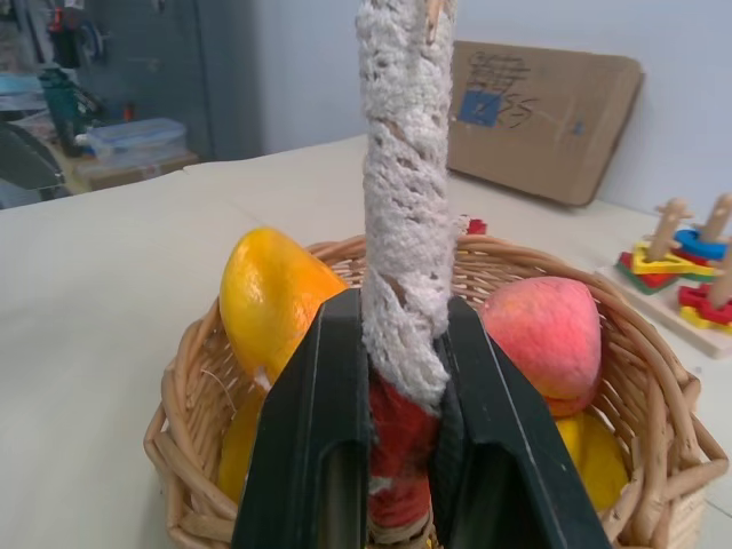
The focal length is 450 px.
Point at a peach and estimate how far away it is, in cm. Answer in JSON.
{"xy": [542, 319], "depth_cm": 20.3}
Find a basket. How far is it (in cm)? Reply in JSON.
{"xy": [207, 383], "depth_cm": 19.9}
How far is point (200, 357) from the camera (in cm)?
19.9
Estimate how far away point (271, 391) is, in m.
0.061
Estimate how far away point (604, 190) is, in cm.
62.7
